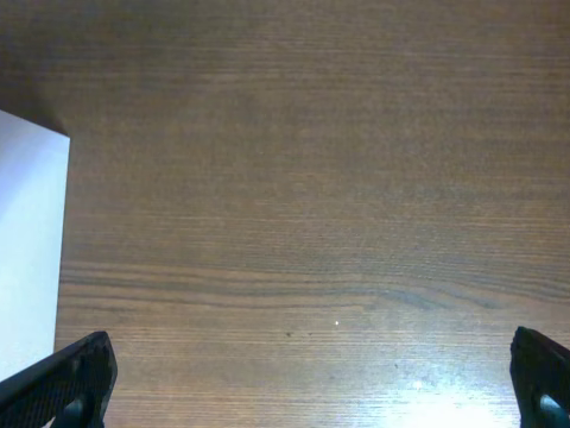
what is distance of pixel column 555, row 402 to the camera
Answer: 0.076 meters
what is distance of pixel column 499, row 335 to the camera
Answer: 0.294 meters
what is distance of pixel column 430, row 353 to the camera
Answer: 0.295 meters
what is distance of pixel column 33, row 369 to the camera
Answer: 0.075 meters
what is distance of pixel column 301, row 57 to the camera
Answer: 0.305 meters
